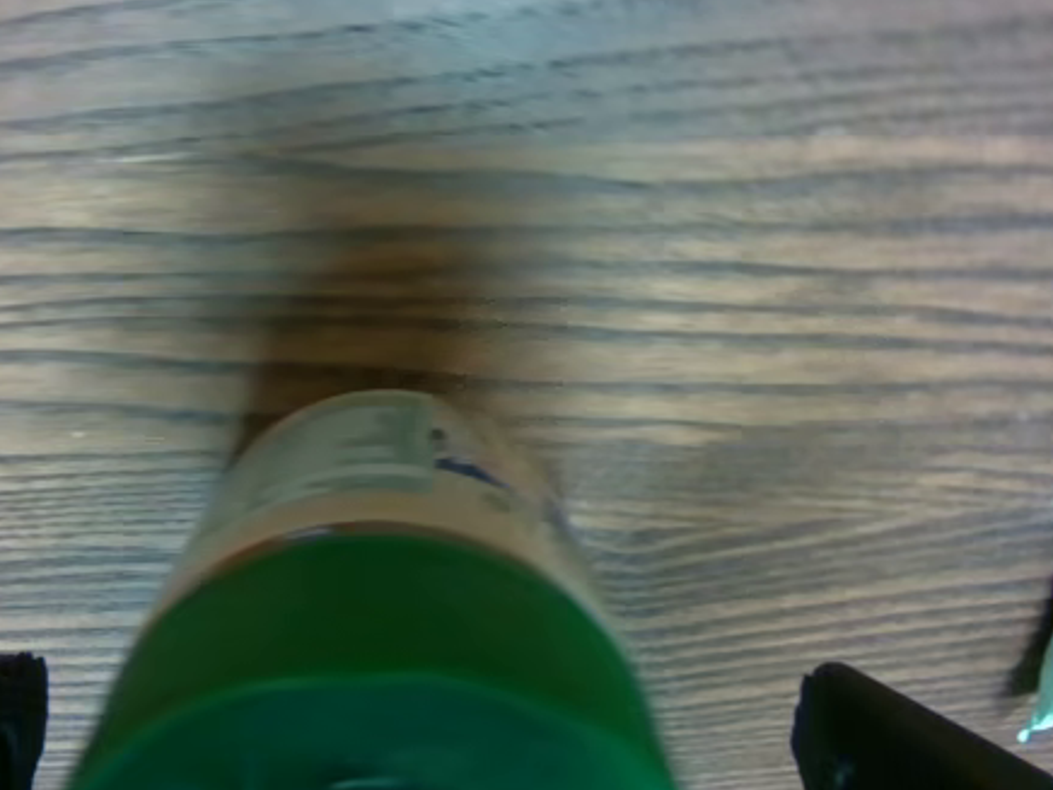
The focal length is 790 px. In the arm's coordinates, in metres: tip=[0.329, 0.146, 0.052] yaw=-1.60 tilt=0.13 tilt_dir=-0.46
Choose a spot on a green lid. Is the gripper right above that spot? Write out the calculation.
Green lid: pixel (382, 730)
Going straight down, the gripper lands at: (409, 500)
Gap right in the image ≈ -0.004 m
Gap up in the image ≈ 0.017 m (measured in the arm's xy plane; from this camera angle, the point appears below the landing spot)
Image right, in the arm's axes = (cos(yaw), sin(yaw)) = (cos(-1.60), sin(-1.60)) = (-0.029, -1.000)
Image up, in the arm's axes = (-sin(yaw), cos(yaw)) = (1.000, -0.029)
Move = gap right × image right + gap up × image up = -0.004 × (-0.029, -1.000) + 0.017 × (1.000, -0.029) = (0.017, 0.004) m
New position = tip + move = (0.329, 0.146) + (0.017, 0.004) = (0.346, 0.150) m
Distance to move = √(0.017² + 0.004²) = 0.017 m
Lined up (within 0.02 m)? 0.017 < 0.02, so yes
